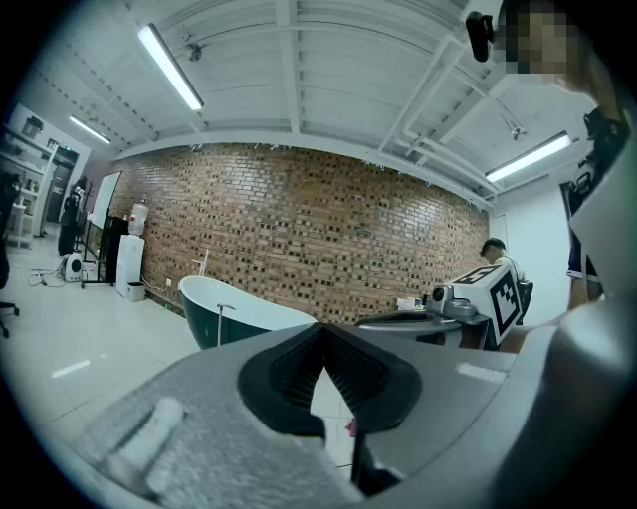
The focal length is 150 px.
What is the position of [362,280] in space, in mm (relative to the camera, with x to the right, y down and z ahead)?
(462, 315, 1596)

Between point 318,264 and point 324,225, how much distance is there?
1.432 feet

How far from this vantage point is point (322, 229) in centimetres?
161.5

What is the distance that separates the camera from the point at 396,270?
5.320ft

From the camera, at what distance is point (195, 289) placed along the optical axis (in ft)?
3.785

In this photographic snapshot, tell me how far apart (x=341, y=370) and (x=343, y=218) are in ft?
5.365

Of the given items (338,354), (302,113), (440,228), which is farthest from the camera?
(440,228)

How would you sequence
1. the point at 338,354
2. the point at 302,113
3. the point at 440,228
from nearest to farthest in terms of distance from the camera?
1. the point at 338,354
2. the point at 302,113
3. the point at 440,228

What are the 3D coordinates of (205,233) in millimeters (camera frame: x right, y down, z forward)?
(-1385, -230, 1554)

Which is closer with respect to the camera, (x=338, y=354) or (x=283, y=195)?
(x=338, y=354)

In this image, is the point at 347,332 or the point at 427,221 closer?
the point at 347,332

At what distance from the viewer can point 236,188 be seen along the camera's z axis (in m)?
1.604

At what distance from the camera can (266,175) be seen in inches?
64.10

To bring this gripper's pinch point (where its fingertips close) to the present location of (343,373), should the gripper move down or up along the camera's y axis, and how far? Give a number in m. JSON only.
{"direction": "down", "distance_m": 0.024}

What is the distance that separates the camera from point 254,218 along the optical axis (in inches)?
62.60

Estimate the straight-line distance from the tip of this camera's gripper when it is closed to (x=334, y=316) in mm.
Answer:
1594

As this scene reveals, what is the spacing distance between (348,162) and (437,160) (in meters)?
1.359

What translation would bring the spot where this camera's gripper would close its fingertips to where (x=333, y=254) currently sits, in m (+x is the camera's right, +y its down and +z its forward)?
(0.136, -0.034, 1.493)

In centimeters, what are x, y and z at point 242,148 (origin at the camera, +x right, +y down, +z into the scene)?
(-104.0, -138.3, 164.2)

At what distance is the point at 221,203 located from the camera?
1.584 m

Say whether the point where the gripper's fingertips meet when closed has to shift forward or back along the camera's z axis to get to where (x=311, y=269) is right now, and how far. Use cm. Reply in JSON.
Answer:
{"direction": "forward", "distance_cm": 147.1}

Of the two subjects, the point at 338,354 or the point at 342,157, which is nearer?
the point at 338,354

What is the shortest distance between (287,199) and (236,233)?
69.3cm

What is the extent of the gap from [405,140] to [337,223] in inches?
50.52

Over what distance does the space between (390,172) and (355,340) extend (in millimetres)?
2144

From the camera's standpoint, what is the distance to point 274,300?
1.542m

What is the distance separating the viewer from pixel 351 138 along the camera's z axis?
5.767ft
